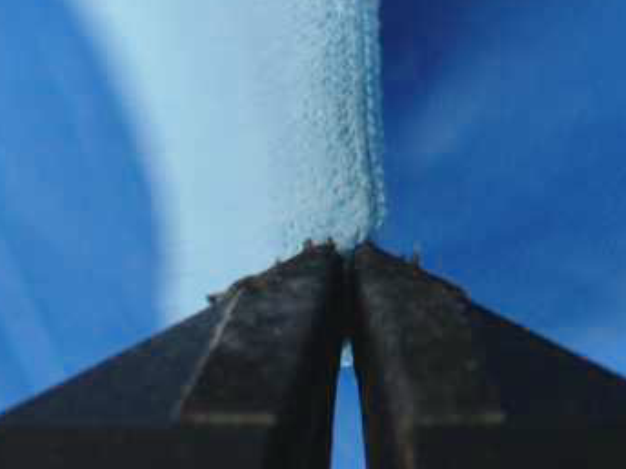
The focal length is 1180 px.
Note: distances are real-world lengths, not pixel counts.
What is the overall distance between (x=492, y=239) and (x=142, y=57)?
9.7cm

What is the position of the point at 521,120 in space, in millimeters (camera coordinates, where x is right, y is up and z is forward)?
(50, 27, 282)

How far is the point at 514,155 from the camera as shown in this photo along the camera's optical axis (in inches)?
11.14

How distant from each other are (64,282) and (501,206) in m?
0.111

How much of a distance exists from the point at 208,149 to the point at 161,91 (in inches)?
0.73

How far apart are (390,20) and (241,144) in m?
0.047

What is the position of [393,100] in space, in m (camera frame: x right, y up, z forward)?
(0.020, 0.032, 0.287)

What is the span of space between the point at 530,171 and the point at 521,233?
0.049ft

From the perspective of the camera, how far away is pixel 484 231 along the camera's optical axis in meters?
0.285

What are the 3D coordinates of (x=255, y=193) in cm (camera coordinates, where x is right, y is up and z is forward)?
(-1.4, 1.0, 29.1)

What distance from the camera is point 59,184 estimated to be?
0.299 meters

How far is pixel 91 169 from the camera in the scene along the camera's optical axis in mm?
298

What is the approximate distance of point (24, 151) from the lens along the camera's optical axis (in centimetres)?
30.0

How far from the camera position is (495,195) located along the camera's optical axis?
0.284 meters

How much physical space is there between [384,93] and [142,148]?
0.062 metres

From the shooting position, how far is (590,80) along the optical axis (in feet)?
0.918

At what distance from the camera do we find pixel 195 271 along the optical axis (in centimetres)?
29.4

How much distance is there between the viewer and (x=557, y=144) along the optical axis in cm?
28.1
